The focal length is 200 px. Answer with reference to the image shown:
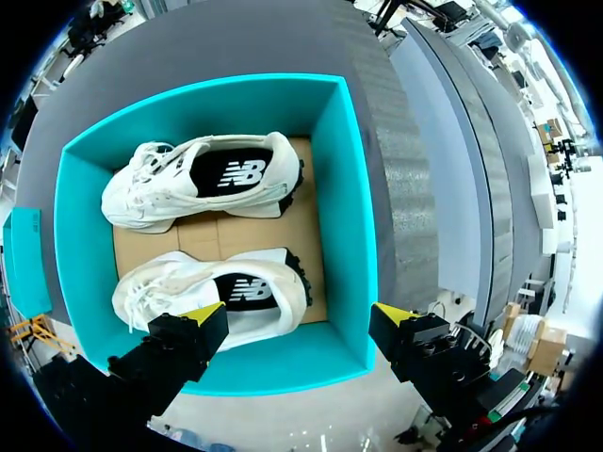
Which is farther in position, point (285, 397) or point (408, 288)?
point (285, 397)

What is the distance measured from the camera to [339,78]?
15.0 centimetres

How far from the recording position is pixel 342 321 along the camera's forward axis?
0.222 meters

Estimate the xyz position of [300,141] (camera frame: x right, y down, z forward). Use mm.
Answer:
(0, -134, 278)

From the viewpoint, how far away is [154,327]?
59mm

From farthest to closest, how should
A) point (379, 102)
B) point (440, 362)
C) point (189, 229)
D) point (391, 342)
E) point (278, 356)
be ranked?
1. point (379, 102)
2. point (189, 229)
3. point (278, 356)
4. point (391, 342)
5. point (440, 362)

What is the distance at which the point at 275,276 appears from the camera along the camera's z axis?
17.9cm

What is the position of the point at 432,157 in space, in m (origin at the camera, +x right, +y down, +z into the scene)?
(0.501, -0.276, 0.593)

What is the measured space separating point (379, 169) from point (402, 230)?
0.374 ft

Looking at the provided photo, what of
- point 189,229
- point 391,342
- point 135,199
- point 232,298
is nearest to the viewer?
point 391,342

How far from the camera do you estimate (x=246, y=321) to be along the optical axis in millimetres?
207

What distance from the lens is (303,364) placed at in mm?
179

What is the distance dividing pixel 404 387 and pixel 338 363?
1.448 meters

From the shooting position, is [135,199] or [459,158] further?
[459,158]

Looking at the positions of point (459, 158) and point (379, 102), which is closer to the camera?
point (379, 102)

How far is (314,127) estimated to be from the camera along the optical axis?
0.250 m

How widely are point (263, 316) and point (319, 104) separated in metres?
0.252

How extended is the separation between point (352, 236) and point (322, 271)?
0.391ft

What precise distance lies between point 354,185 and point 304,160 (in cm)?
14.0

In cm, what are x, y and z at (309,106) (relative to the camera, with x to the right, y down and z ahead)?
(1.1, -14.2, 19.7)

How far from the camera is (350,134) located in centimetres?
15.5

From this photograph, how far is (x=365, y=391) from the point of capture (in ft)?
3.051

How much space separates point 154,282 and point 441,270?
0.848 meters
